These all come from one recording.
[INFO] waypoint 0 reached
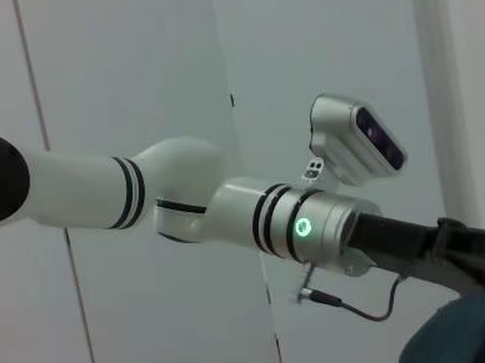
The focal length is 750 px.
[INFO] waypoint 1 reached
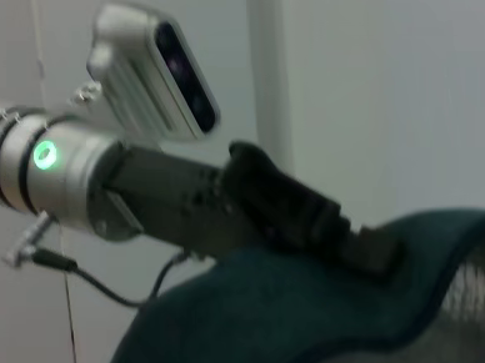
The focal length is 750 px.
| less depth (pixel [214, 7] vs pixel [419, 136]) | pixel [419, 136] |
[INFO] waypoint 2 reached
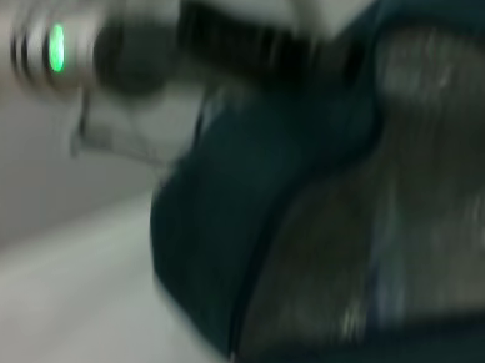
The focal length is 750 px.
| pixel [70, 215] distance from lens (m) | 1.32 |
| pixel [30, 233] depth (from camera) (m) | 1.32 |
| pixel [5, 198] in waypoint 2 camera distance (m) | 1.28 |
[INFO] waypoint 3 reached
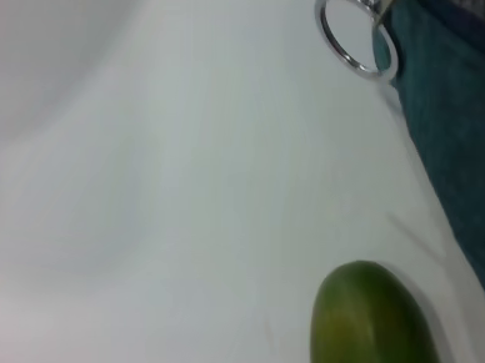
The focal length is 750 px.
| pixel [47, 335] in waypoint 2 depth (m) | 0.54 |
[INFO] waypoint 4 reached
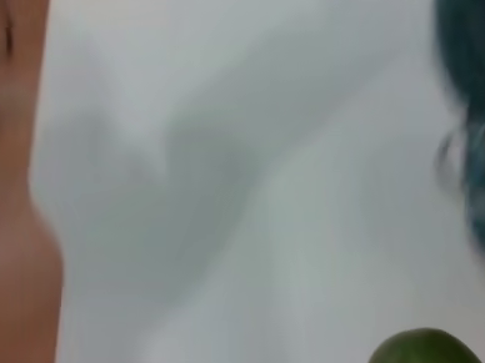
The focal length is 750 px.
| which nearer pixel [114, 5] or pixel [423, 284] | pixel [423, 284] |
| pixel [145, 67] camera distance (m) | 0.39 |
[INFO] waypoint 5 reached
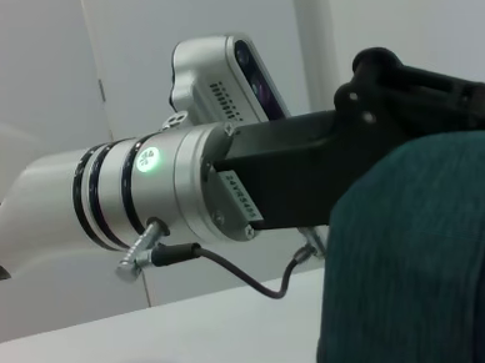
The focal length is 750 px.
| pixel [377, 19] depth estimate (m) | 0.95 |
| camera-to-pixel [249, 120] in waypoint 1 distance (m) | 1.18 |
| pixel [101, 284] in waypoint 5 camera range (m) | 1.25 |
